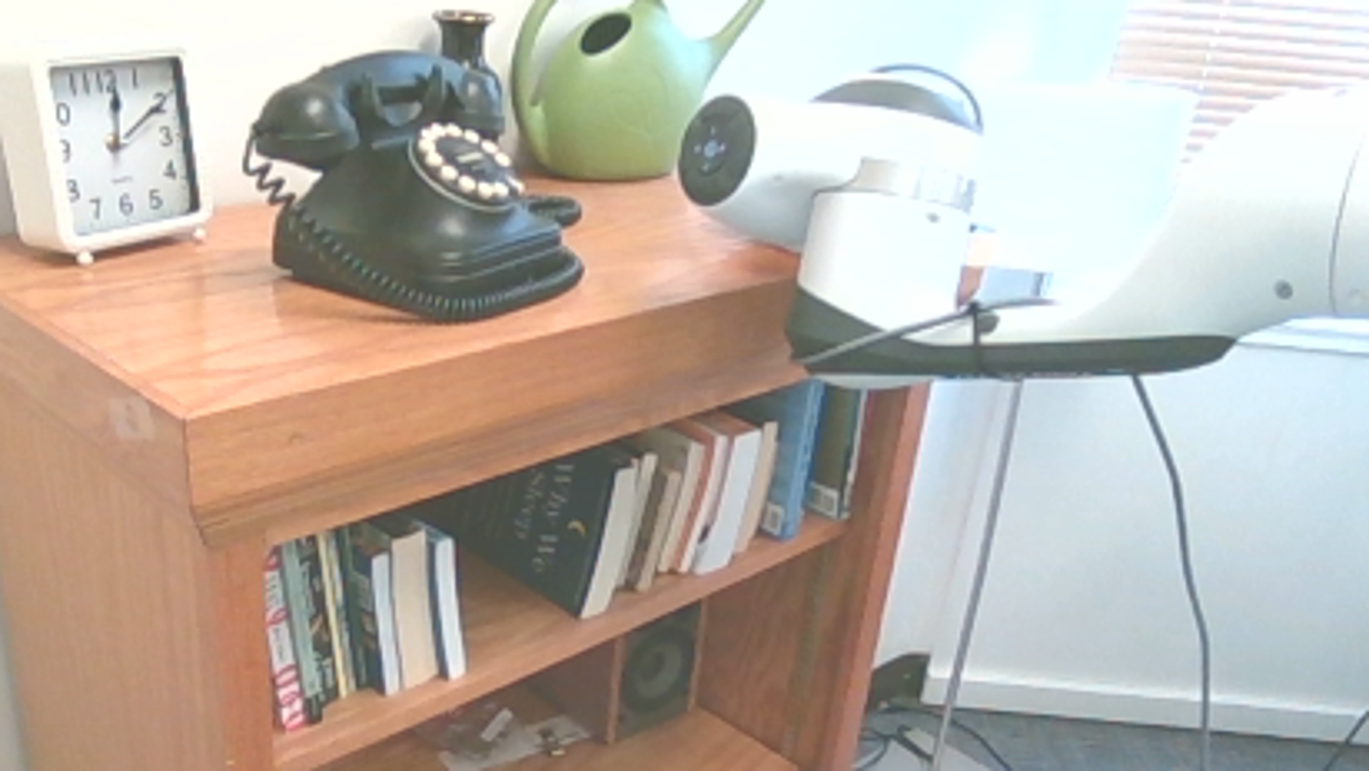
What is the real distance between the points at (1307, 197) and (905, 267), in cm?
21.6
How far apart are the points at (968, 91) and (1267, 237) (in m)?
0.37
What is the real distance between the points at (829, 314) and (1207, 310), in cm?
20.9
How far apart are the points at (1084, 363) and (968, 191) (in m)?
0.14
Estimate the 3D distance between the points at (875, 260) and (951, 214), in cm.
5.2
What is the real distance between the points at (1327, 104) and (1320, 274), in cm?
7.9
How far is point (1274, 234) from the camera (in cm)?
63.8
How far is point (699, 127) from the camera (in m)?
0.84
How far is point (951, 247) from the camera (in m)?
0.80
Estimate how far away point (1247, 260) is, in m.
0.65
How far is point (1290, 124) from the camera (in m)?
0.64
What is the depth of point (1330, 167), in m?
0.62
